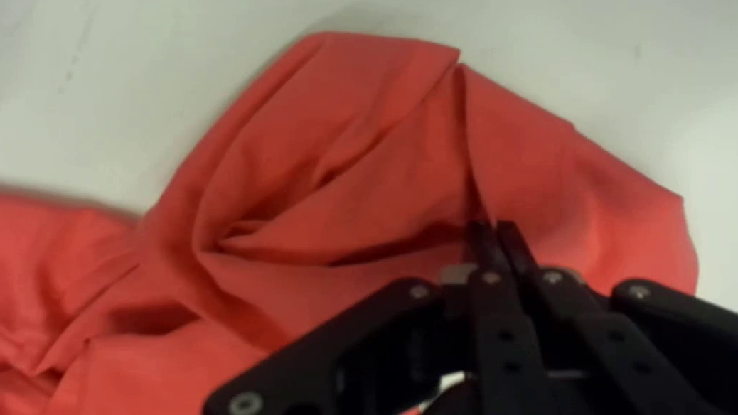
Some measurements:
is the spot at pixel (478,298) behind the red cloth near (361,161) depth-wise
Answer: No.
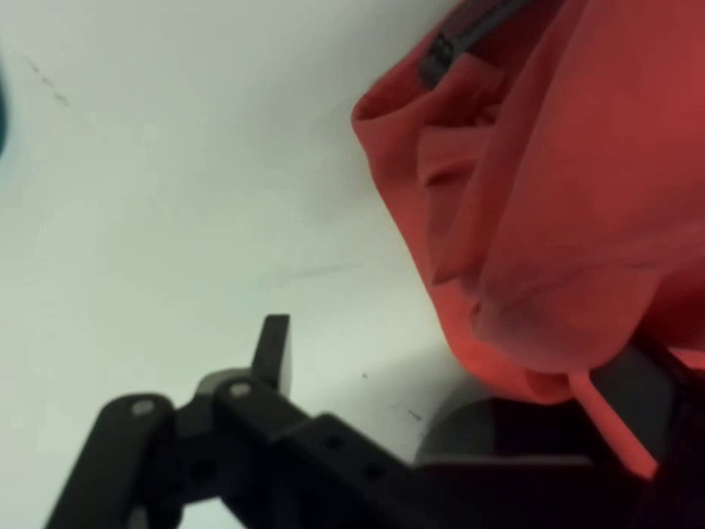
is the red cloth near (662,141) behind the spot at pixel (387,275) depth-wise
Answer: No.
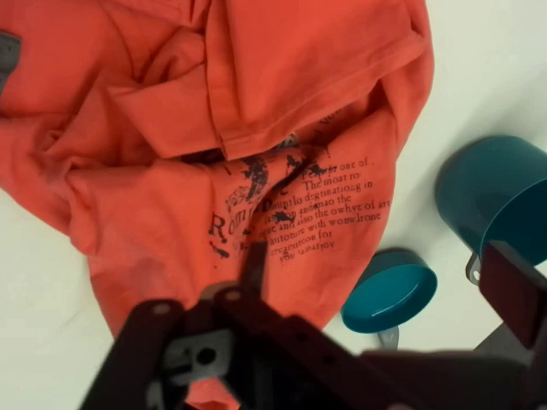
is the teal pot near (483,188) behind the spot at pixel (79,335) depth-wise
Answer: No.
